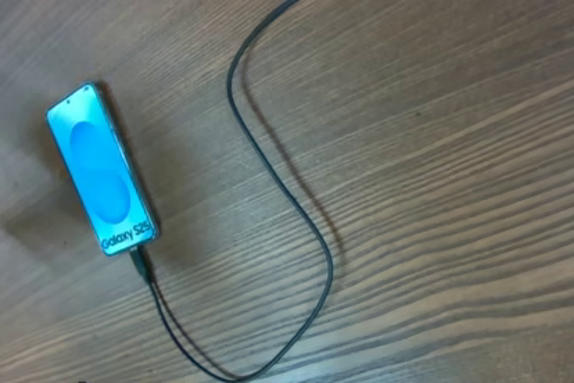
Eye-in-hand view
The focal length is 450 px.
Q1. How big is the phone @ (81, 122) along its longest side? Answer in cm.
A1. ~14.3 centimetres

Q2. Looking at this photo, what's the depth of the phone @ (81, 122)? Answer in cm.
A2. ~39.8 centimetres

